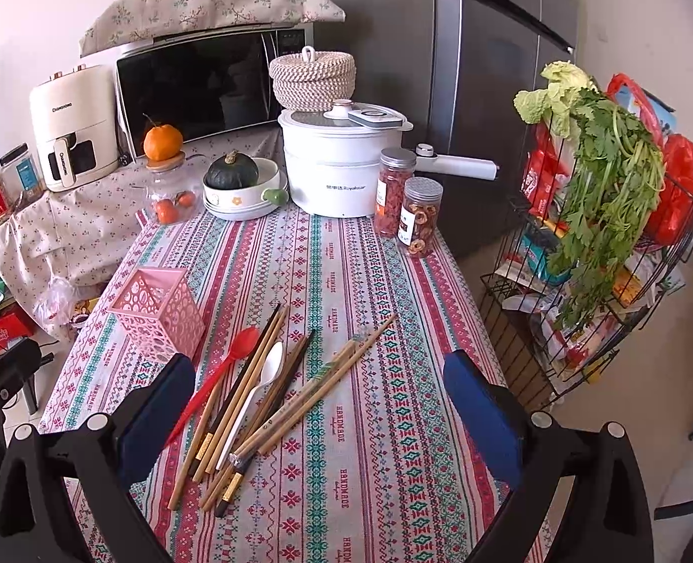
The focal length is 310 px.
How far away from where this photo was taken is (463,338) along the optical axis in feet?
1.221

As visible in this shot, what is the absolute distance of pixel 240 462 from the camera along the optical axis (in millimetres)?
247

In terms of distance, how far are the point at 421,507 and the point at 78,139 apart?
0.891 metres

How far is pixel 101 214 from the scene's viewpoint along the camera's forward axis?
56.5 centimetres

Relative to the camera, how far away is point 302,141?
462 millimetres

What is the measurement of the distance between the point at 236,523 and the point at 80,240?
736 millimetres

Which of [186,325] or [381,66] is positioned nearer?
[186,325]

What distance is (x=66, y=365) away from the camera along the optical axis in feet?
0.967

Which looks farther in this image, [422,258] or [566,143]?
[422,258]

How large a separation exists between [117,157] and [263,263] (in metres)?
0.534

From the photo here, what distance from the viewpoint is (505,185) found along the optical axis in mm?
873

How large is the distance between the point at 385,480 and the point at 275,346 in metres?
0.194

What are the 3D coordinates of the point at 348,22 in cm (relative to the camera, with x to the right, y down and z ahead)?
(2.4, -73.2, 64.8)

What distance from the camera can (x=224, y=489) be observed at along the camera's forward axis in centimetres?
23.0

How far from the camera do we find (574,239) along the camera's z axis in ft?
0.849

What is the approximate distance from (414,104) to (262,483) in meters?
0.766

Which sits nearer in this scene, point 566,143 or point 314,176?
point 566,143

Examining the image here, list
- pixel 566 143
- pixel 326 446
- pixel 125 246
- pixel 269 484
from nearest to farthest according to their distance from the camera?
pixel 269 484 < pixel 326 446 < pixel 566 143 < pixel 125 246

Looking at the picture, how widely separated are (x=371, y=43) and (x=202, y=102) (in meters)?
0.459

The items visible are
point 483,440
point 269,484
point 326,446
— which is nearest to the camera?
point 483,440

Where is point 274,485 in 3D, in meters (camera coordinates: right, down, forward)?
(-0.063, 0.193, 0.240)

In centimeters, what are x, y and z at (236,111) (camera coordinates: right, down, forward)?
(-25.3, -40.2, 61.7)

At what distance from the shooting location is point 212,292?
16.63 inches
